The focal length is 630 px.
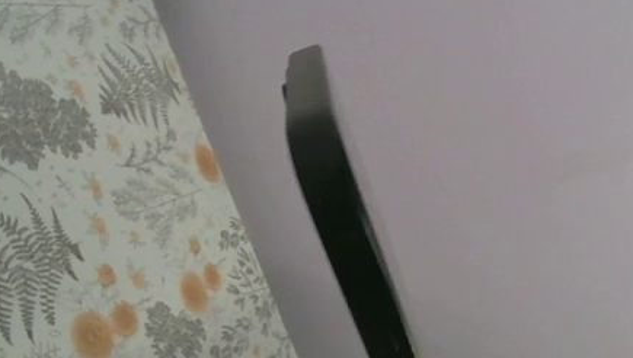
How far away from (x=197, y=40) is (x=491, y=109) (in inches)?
14.85

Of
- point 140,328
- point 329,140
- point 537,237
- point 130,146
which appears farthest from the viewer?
point 537,237

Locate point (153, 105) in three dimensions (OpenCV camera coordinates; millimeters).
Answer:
(-174, -78, 685)

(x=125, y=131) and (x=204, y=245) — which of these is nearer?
(x=125, y=131)

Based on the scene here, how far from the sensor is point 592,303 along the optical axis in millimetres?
710

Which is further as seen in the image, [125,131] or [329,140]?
[125,131]

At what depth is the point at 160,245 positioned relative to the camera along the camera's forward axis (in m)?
0.606

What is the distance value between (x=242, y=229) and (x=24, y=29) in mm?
324

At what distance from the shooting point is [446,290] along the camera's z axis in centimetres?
76.0

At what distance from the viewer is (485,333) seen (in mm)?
753

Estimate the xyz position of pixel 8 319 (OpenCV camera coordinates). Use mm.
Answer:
(-208, 95, 430)

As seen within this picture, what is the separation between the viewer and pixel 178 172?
680 millimetres

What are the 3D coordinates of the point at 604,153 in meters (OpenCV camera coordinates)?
(0.321, -0.028, 0.685)

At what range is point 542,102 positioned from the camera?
2.292 feet

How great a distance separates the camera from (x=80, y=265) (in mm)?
506

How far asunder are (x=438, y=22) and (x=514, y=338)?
384mm

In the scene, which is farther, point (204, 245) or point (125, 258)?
point (204, 245)

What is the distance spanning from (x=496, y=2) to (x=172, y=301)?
471 mm

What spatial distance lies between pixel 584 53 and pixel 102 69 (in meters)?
0.506

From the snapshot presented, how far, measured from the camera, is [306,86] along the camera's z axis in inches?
4.30

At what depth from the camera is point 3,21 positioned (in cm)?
53.1

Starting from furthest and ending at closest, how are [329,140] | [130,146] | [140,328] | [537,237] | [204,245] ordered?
[537,237] > [204,245] > [130,146] > [140,328] > [329,140]

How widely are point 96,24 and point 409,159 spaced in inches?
14.69
